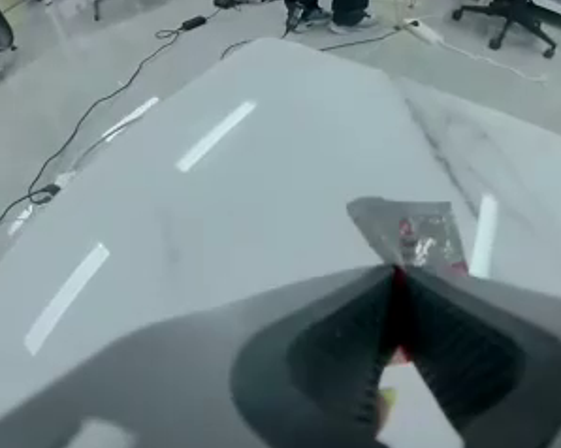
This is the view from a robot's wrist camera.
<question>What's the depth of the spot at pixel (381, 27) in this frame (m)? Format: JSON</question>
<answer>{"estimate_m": 1.127}</answer>
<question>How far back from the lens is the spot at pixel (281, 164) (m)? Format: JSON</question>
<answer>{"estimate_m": 0.257}</answer>
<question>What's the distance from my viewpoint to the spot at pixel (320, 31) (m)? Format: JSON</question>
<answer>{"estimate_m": 1.141}</answer>
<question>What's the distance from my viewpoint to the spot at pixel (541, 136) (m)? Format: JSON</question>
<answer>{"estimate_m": 0.224}</answer>
